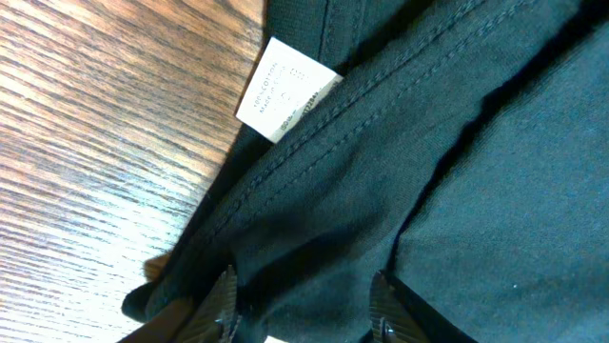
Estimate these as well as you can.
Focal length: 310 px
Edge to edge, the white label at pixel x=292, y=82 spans 2.0 cm.
